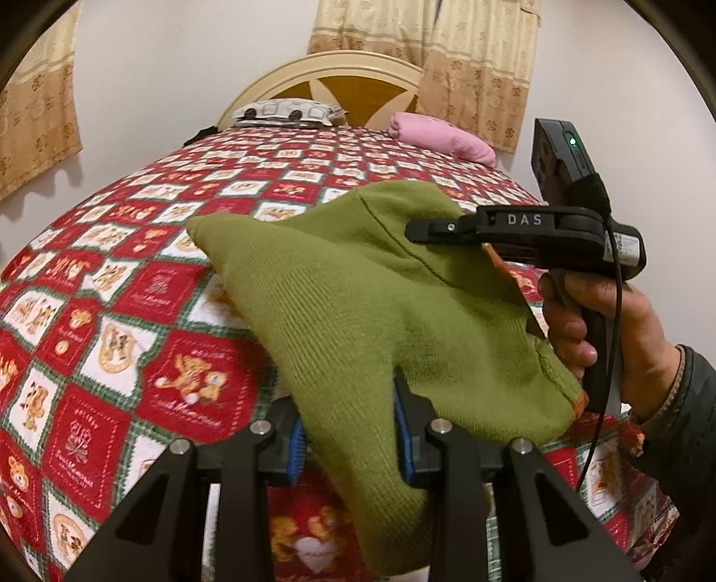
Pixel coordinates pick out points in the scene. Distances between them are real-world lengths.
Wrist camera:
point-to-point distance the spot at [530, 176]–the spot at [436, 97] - 0.94 metres
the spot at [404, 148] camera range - 1.06 metres
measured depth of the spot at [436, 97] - 1.30 metres
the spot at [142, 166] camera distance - 1.33 metres
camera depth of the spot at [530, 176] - 1.60 metres
